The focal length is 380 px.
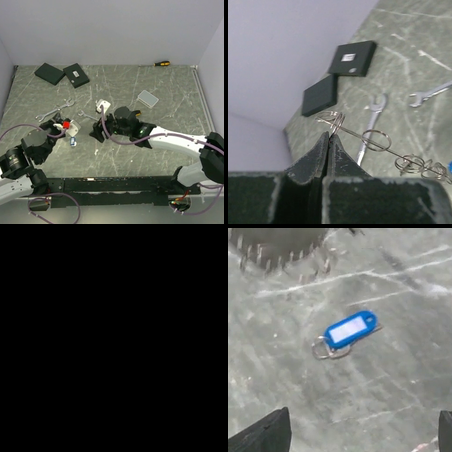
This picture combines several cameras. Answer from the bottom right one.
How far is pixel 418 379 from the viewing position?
0.305 meters

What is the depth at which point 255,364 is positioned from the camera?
1.136 feet

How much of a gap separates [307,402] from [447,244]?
0.190 metres

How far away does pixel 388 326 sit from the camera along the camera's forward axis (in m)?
0.329

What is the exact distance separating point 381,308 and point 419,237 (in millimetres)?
79

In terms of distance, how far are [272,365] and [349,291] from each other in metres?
0.096

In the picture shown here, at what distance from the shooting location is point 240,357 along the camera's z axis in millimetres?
353

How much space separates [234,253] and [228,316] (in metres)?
0.069

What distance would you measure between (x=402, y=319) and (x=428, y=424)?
0.093m

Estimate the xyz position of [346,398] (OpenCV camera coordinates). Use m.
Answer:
(0.006, 0.049, 0.313)

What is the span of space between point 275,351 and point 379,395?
103 millimetres

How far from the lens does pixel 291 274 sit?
0.373 metres

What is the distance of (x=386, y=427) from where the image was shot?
29.7 cm

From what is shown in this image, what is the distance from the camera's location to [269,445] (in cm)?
12.1

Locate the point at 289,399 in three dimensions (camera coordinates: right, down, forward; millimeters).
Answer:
(-42, 51, 326)

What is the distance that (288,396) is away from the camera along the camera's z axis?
32.7 cm

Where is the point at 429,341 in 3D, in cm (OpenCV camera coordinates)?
(7.6, 0.2, 31.4)

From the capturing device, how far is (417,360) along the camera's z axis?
0.311m
